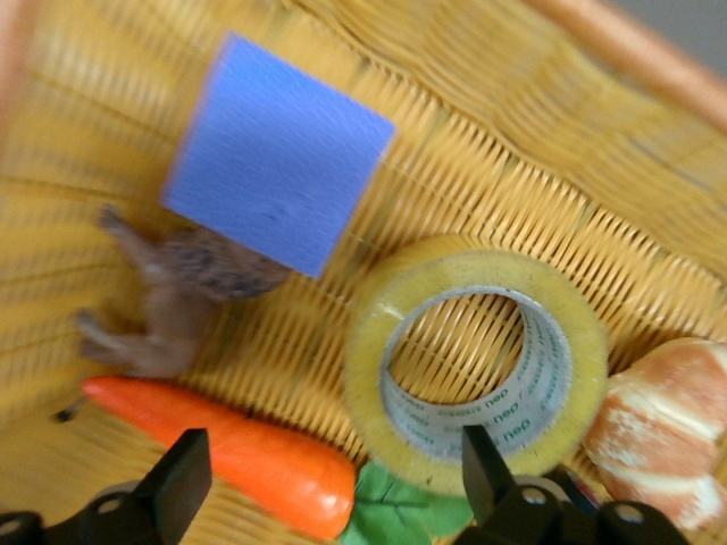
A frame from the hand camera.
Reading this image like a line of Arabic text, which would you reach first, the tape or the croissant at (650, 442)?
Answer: the croissant
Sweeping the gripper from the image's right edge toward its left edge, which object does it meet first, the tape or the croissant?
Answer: the croissant
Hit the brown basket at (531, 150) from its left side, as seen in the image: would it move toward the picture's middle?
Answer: no
